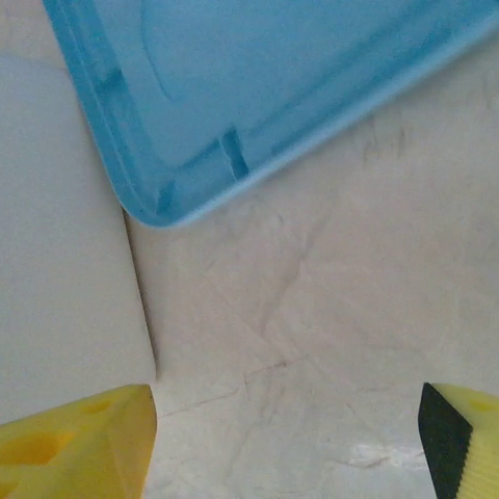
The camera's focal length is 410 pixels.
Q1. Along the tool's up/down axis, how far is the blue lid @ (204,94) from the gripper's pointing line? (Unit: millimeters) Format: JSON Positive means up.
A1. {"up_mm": 56}

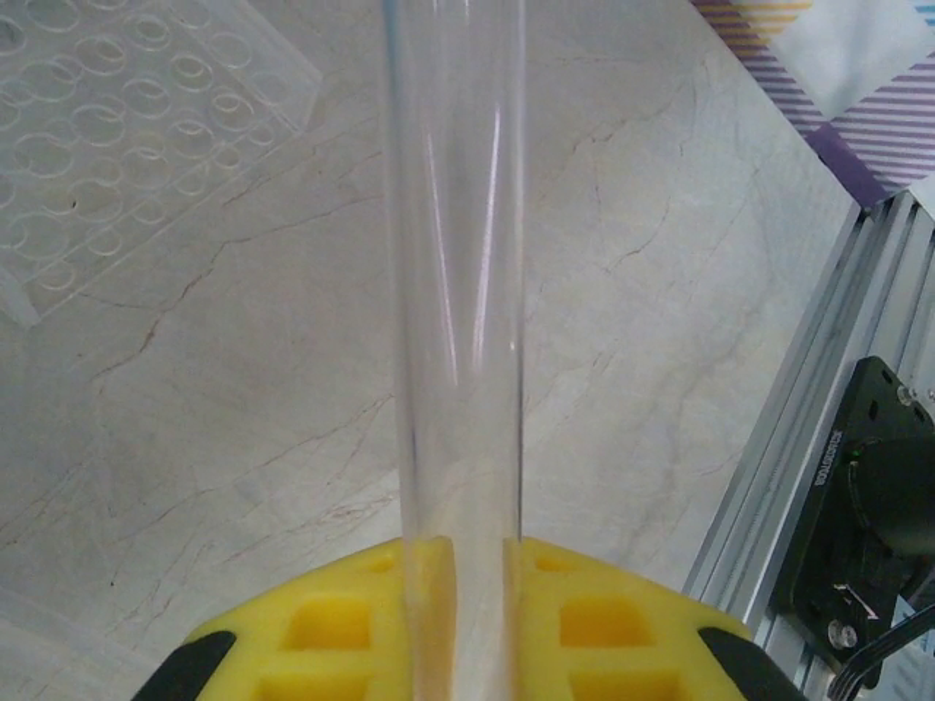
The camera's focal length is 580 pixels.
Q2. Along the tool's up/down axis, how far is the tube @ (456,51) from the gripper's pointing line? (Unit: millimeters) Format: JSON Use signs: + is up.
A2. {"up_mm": 82}

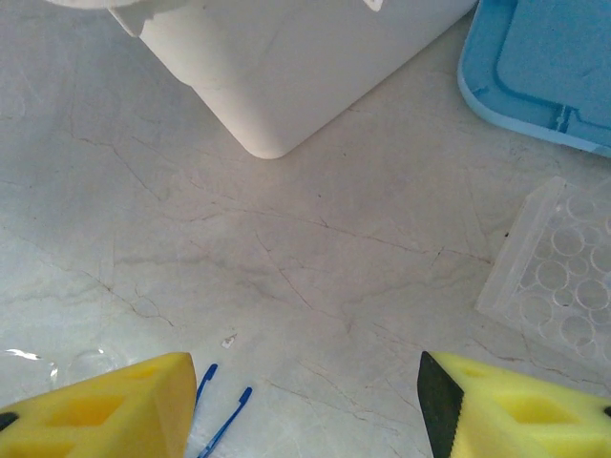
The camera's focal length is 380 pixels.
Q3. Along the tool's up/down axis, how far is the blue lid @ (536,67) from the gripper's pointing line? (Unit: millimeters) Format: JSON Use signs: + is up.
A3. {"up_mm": 62}

